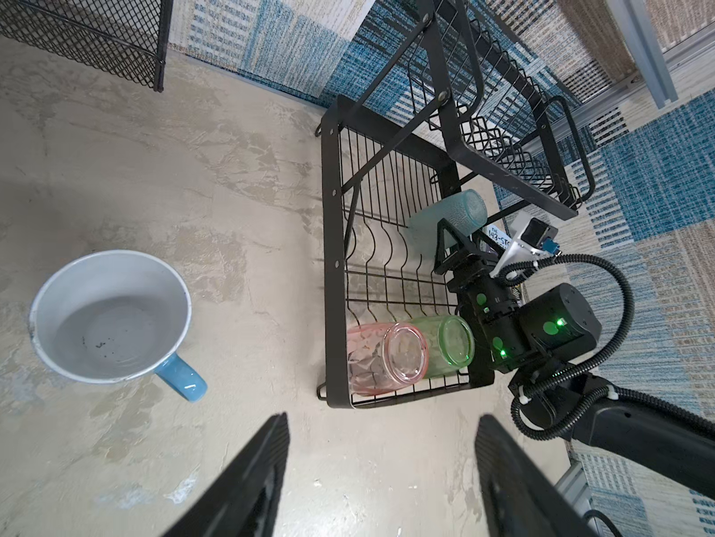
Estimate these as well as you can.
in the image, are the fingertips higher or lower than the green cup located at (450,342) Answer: lower
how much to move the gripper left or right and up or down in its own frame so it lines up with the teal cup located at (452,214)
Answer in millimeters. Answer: right: 106 millimeters; down: 62 millimeters
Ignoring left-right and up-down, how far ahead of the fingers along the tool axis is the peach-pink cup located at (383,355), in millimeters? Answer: 174 millimeters
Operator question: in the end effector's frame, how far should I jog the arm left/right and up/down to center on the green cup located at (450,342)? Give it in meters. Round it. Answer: right: 0.08 meters; down: 0.17 meters
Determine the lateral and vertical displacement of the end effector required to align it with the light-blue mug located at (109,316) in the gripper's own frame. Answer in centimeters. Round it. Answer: left: 25 centimeters; down: 8 centimeters
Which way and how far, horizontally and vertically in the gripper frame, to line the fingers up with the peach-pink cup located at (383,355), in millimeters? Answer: left: 2 millimeters; down: 134 millimeters
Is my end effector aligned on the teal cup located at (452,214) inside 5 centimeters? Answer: no
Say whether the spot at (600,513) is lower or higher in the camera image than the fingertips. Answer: lower
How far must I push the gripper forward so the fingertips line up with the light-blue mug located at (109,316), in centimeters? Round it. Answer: 16 centimeters
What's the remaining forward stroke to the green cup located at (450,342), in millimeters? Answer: 229 millimeters
